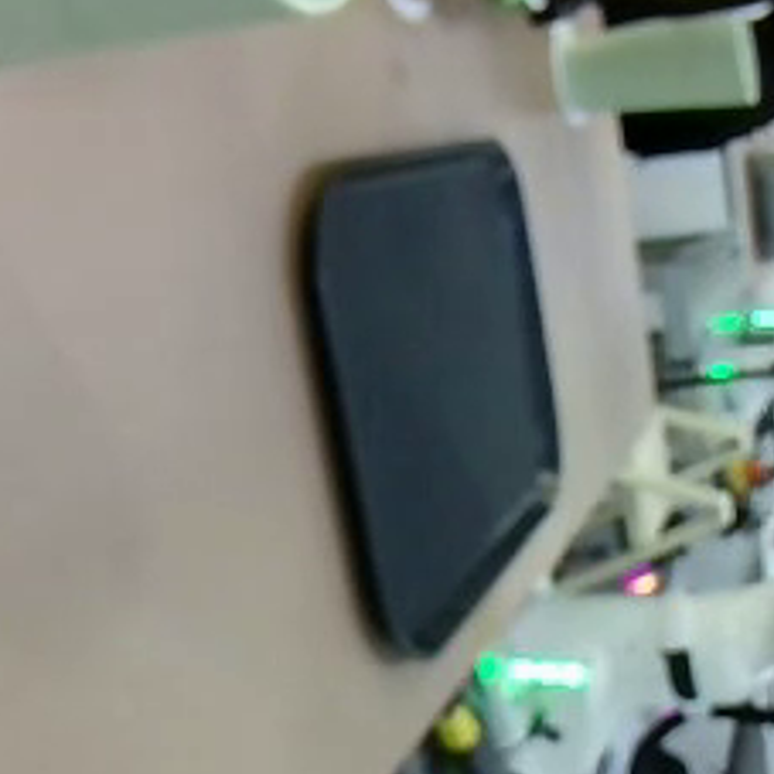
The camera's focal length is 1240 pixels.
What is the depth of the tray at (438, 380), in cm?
70.6
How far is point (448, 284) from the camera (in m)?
0.72
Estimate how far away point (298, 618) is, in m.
0.57
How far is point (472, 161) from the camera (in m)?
0.76
